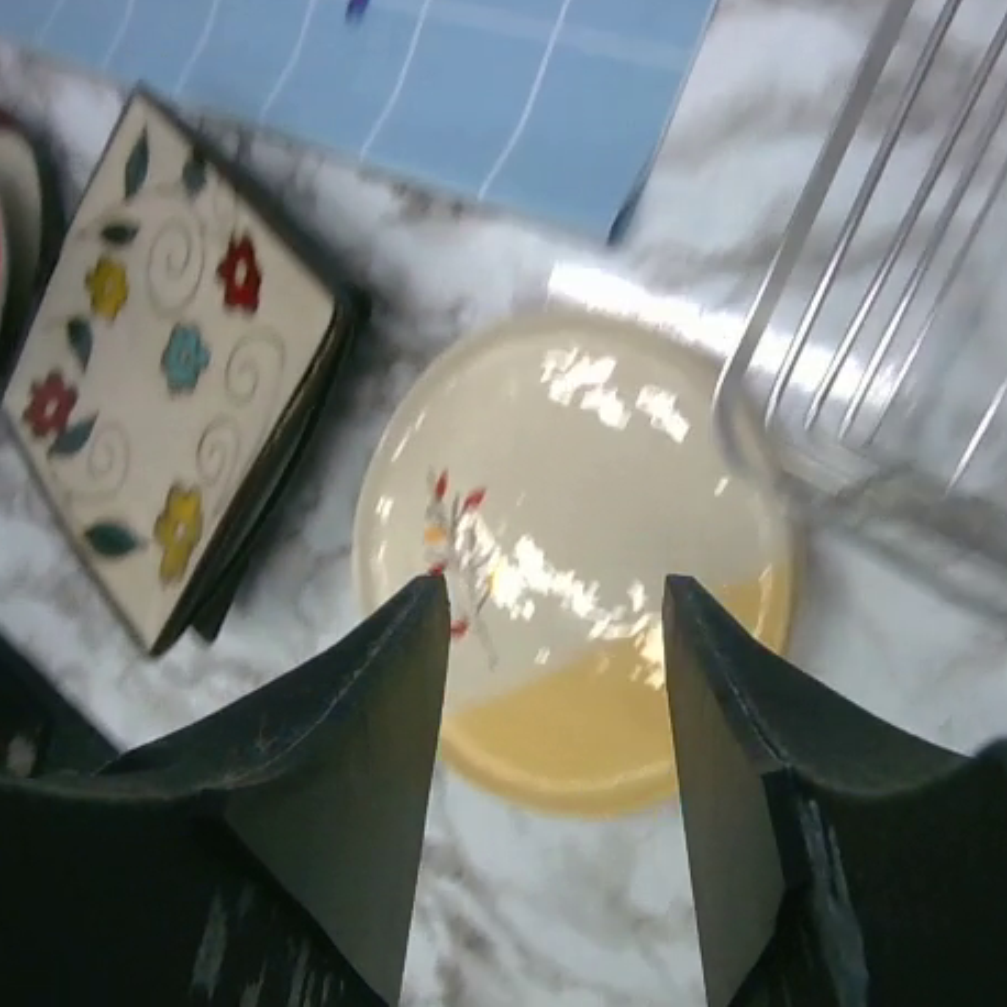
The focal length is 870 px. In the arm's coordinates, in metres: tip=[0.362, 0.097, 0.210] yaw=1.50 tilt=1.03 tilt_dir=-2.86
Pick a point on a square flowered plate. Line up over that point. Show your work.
Square flowered plate: at (194, 324)
Going straight down, the gripper lands at: (833, 564)
Offset right in the image: about -0.290 m
Offset up in the image: about 0.116 m
Image right, in the arm's axes = (cos(yaw), sin(yaw)) = (cos(1.50), sin(1.50)) = (0.071, 0.997)
Image up, in the arm's axes = (-sin(yaw), cos(yaw)) = (-0.997, 0.071)
Move = offset right * image right + offset up * image up = -0.290 * (0.071, 0.997) + 0.116 * (-0.997, 0.071) = (-0.136, -0.281) m
Goal = tip + move = (0.362, 0.097) + (-0.136, -0.281) = (0.226, -0.184) m
Length of the move = sqrt((-0.136)^2 + (-0.281)^2) = 0.312 m
Lined up already (within 0.02 m)? 0.312 >= 0.02, so no
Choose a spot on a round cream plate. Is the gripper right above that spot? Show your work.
Round cream plate: at (550, 473)
Going straight down, the gripper lands at: (833, 564)
Offset right in the image: about -0.118 m
Offset up in the image: about 0.039 m
Image right, in the arm's axes = (cos(yaw), sin(yaw)) = (cos(1.50), sin(1.50)) = (0.071, 0.997)
Image up, in the arm's axes = (-sin(yaw), cos(yaw)) = (-0.997, 0.071)
Move = offset right * image right + offset up * image up = -0.118 * (0.071, 0.997) + 0.039 * (-0.997, 0.071) = (-0.047, -0.115) m
Goal = tip + move = (0.362, 0.097) + (-0.047, -0.115) = (0.315, -0.018) m
Length of the move = sqrt((-0.047)^2 + (-0.115)^2) = 0.124 m
Lined up (within 0.02 m)? 0.124 >= 0.02, so no
